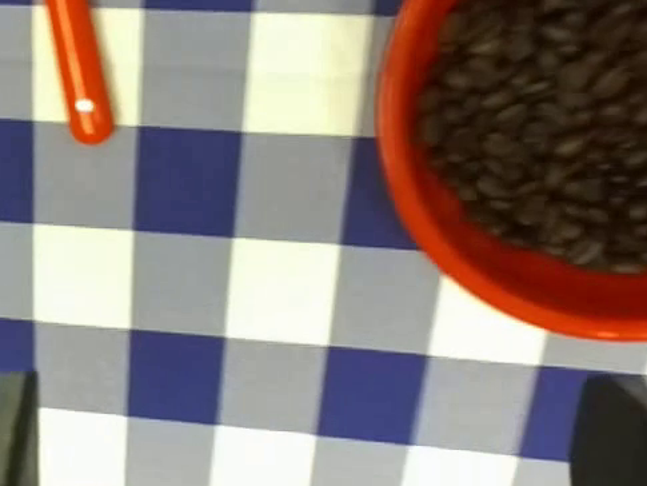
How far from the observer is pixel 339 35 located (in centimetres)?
35.9

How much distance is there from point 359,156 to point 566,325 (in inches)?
3.66

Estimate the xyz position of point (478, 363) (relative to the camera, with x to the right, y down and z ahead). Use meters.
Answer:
(0.060, 0.048, 0.409)

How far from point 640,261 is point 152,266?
0.176m

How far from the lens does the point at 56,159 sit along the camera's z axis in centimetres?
37.4

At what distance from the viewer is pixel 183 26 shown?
35.6 centimetres

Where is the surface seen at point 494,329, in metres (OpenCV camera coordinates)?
(0.064, 0.034, 0.402)

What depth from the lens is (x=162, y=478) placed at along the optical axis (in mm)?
431

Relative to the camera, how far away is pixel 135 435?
0.423m

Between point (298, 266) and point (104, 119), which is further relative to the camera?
point (298, 266)

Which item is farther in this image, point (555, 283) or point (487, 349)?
point (487, 349)

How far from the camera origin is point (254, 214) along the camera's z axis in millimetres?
384

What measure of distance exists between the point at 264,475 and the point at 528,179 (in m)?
0.171

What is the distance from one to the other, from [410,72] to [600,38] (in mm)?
61

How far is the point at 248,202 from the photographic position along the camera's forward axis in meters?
0.382

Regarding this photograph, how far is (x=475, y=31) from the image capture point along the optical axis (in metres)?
0.343

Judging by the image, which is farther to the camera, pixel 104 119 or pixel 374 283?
pixel 374 283

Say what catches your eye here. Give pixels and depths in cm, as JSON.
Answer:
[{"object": "table", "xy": [307, 403], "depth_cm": 41.6}, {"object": "handle", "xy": [71, 24], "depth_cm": 34.2}]
